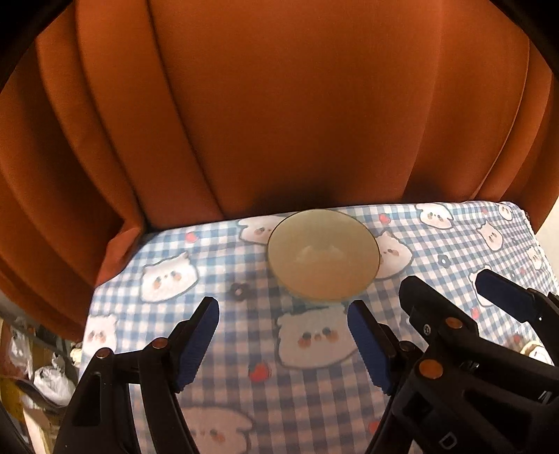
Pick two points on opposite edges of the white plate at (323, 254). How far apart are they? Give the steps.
Real size ~ 12.5 cm
Edge pixels: (267, 250), (379, 259)
Apparent size = sqrt((379 - 267)**2 + (259 - 250)**2) = 112 px
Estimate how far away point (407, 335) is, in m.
0.226
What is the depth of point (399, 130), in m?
0.252
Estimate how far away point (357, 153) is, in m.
0.285
